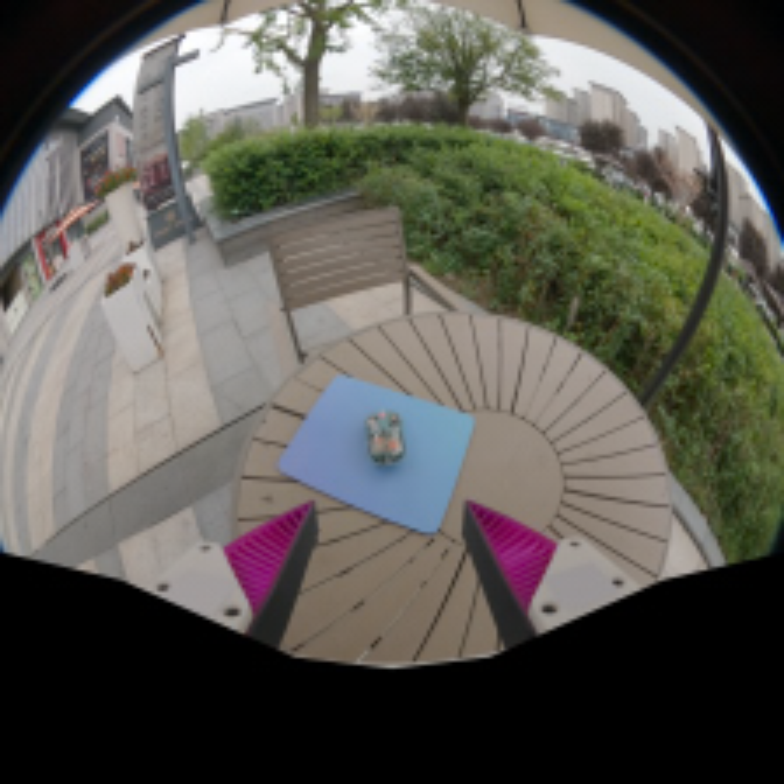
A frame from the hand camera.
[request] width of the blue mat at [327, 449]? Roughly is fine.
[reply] 26 cm
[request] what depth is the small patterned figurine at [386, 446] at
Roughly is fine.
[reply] 44 cm
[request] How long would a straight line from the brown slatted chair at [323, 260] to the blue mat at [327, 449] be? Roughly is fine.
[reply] 75 cm
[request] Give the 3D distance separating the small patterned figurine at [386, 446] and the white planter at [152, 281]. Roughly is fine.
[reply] 289 cm
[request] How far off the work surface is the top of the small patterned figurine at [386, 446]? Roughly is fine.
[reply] 4 cm
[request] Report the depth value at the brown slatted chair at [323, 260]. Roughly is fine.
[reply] 97 cm
